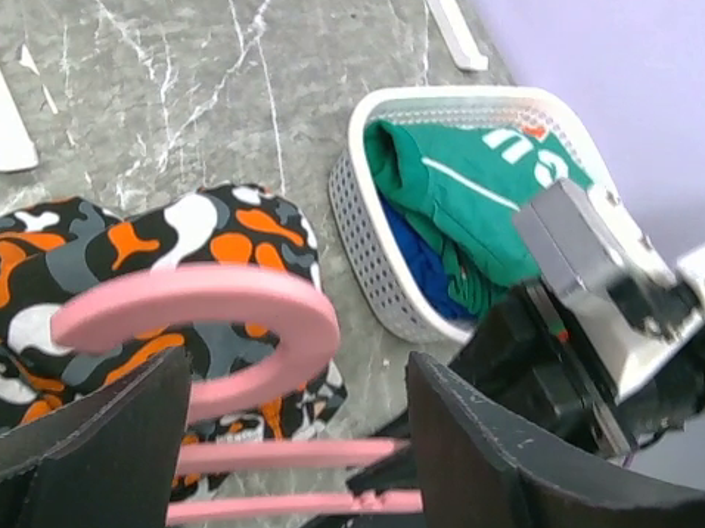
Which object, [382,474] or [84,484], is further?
[382,474]

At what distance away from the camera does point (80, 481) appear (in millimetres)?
80

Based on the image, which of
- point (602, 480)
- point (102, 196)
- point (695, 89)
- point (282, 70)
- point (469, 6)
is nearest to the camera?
point (602, 480)

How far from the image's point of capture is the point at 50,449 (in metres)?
0.078

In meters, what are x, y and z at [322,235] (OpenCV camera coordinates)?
(-0.028, -0.026, 0.535)

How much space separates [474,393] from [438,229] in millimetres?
418

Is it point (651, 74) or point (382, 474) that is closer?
point (382, 474)

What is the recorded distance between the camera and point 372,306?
1.719ft

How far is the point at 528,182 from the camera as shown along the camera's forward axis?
21.91 inches

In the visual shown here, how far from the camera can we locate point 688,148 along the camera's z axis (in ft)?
2.392

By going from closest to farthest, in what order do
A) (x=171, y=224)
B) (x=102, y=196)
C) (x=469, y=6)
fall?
(x=171, y=224)
(x=102, y=196)
(x=469, y=6)

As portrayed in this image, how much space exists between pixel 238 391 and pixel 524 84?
2.592 ft

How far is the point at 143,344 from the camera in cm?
31.2

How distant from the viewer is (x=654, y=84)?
2.409 feet

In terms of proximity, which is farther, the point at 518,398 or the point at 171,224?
the point at 171,224

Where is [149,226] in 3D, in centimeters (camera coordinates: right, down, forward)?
(-11.2, -2.1, 31.5)

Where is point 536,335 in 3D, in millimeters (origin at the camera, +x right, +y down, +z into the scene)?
(74, 29, 235)

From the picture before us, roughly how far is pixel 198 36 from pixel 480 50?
409 millimetres

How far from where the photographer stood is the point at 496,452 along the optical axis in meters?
0.083

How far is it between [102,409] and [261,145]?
461 mm

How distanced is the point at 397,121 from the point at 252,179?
0.146m

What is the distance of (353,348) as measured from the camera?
20.04 inches

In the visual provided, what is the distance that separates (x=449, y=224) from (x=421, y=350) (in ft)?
0.412
